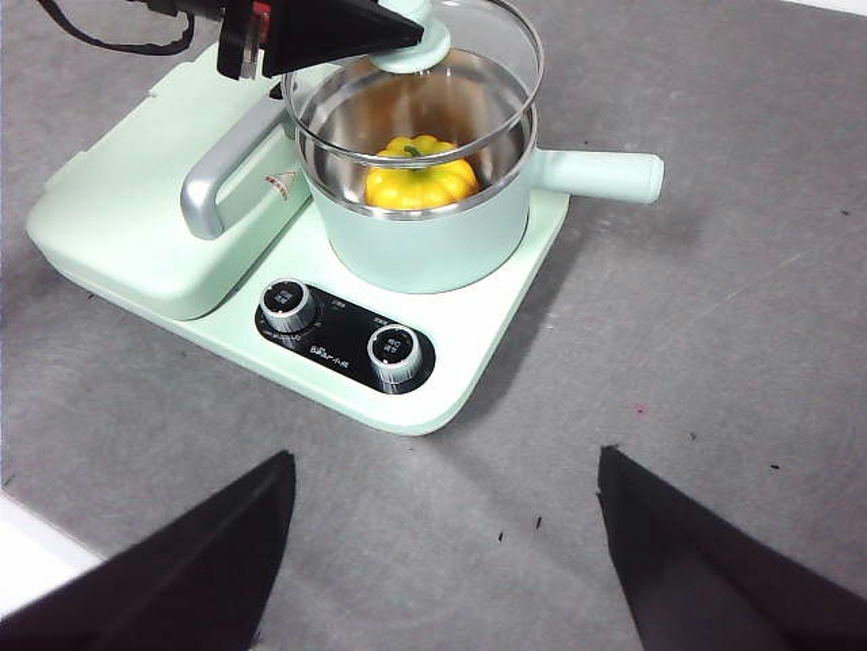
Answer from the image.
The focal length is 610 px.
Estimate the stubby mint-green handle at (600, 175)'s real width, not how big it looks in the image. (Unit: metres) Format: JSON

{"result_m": 0.028}

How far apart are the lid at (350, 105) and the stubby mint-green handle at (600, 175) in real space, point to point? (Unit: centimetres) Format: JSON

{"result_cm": 17.8}

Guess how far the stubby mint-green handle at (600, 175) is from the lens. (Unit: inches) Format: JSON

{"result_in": 15.6}

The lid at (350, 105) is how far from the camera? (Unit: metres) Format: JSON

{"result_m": 0.426}

